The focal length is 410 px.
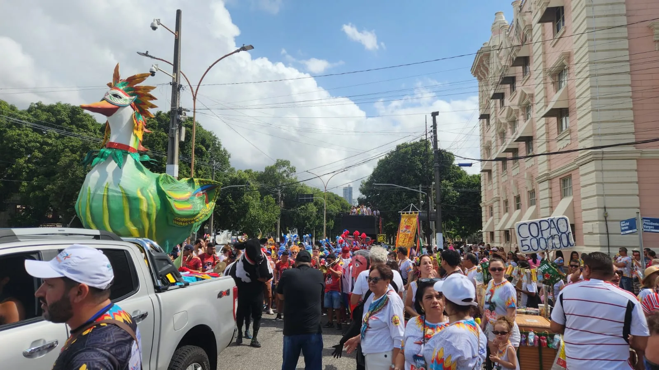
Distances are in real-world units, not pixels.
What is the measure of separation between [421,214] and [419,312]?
21.2 meters

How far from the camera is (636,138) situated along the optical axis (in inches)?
578

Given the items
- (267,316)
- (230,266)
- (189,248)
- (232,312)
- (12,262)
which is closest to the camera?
(12,262)

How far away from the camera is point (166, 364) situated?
3.63 metres

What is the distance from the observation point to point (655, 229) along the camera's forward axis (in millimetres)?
10117

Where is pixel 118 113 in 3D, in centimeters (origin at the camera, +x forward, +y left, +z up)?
(902, 459, 156)

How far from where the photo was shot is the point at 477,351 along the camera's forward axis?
2.66 metres

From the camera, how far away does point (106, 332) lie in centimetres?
173

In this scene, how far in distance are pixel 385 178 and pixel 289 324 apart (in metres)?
40.2

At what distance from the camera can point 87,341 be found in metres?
1.67

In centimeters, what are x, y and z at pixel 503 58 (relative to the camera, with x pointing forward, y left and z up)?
(2641, -1111, 809)

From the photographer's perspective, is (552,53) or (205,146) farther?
(205,146)

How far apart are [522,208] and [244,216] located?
24.8m

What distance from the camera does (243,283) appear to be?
284 inches

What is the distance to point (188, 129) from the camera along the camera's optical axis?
103ft

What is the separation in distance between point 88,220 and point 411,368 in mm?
7717

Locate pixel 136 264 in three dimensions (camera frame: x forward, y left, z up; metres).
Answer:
(3.58, 1.66, -0.69)

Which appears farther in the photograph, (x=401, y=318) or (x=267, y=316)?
(x=267, y=316)

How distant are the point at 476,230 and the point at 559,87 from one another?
106 ft

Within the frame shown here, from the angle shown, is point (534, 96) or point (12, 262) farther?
point (534, 96)

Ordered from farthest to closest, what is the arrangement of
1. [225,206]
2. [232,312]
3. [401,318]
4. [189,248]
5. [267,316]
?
1. [225,206]
2. [189,248]
3. [267,316]
4. [232,312]
5. [401,318]

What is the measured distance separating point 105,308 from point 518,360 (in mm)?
4470

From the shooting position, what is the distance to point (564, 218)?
832 cm
